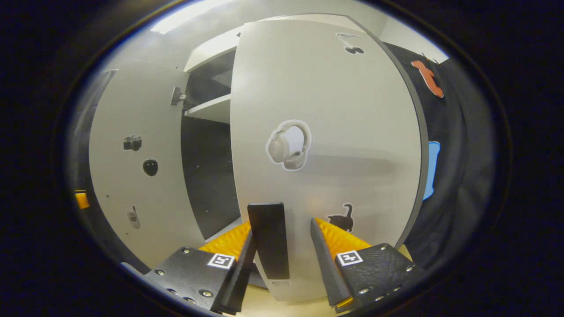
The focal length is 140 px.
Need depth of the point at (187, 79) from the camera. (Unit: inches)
10.4 inches.
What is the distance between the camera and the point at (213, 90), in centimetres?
39.6 centimetres.
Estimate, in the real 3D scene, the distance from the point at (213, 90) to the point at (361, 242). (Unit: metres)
0.567 metres.
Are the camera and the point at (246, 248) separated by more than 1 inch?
Yep.
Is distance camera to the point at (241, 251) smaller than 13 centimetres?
Yep.
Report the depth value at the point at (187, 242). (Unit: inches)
9.5 inches.
